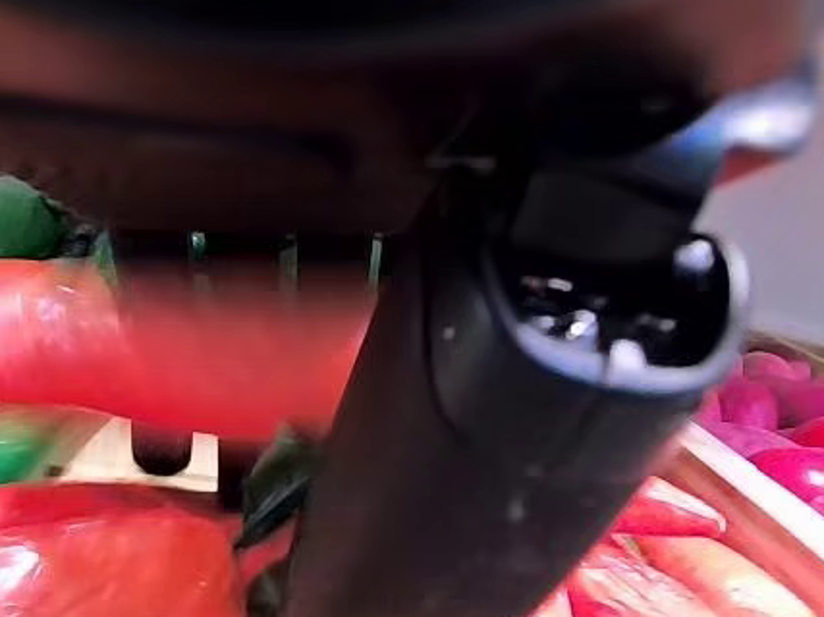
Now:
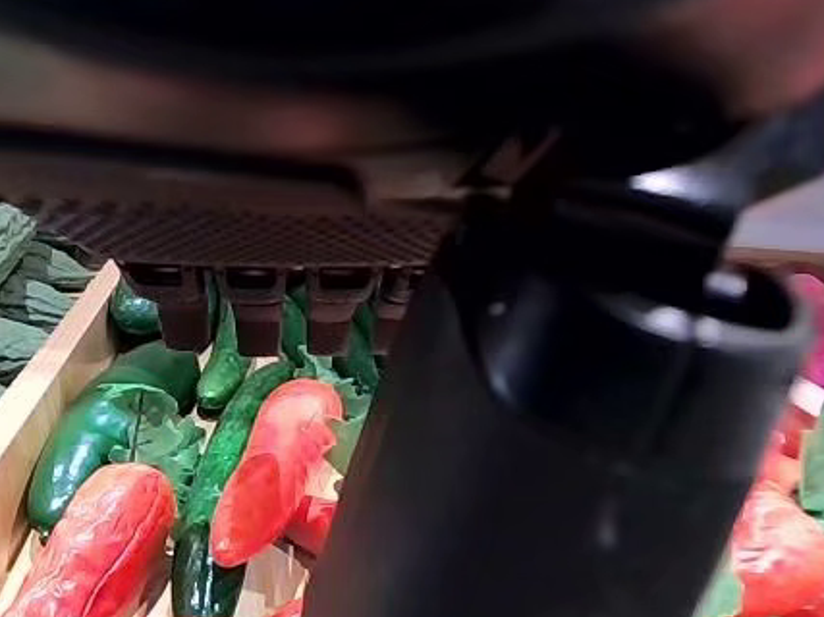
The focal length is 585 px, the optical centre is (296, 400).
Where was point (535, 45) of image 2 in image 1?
on the gripper
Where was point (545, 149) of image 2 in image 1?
on the gripper
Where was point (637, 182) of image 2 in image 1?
moved
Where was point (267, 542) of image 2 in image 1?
out of view
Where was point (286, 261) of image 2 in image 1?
on the gripper
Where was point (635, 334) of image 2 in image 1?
on the gripper
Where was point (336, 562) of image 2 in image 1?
on the gripper
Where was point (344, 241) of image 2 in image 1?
on the gripper
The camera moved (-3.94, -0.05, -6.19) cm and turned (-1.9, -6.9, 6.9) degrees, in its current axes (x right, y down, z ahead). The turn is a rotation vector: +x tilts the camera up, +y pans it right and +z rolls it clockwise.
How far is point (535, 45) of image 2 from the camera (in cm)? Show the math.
Same point in image 1: it moves with the camera, so can't triangulate
Depth by eye ~ 4.1 cm
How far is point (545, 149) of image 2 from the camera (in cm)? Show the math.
Same point in image 1: it moves with the camera, so can't triangulate
Depth by eye ~ 4.8 cm
